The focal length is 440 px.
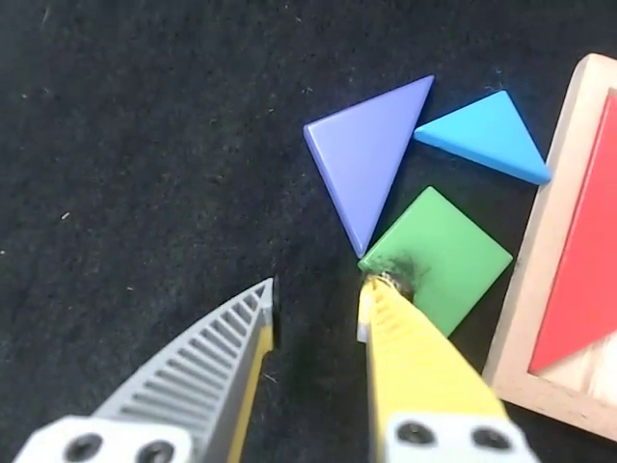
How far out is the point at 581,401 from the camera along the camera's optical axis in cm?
13.6

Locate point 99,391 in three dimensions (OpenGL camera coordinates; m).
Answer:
(-0.064, -0.053, -0.142)

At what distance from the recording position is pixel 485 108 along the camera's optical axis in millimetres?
148

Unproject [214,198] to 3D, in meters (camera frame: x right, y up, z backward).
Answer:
(-0.028, 0.010, -0.149)

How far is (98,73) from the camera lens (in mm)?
158

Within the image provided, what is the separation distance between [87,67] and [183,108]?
0.039 metres

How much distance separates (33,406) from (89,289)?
0.041 m

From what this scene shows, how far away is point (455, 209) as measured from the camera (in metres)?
0.143

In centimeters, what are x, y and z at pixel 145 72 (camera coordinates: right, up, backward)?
(-5.5, 5.5, -15.7)

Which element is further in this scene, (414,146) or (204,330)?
(414,146)

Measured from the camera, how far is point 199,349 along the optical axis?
3.85 inches

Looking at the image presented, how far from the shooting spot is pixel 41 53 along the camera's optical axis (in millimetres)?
157

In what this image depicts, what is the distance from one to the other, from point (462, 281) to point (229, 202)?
80 millimetres

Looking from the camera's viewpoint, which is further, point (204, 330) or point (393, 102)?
point (393, 102)

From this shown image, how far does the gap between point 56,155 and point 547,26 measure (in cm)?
18.1

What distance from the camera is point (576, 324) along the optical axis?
13.8cm

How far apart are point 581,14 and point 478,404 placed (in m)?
0.153

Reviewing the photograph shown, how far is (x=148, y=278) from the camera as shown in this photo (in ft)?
0.480

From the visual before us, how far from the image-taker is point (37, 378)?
0.143m

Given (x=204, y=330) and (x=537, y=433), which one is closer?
(x=204, y=330)

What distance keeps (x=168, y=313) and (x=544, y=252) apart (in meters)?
0.123
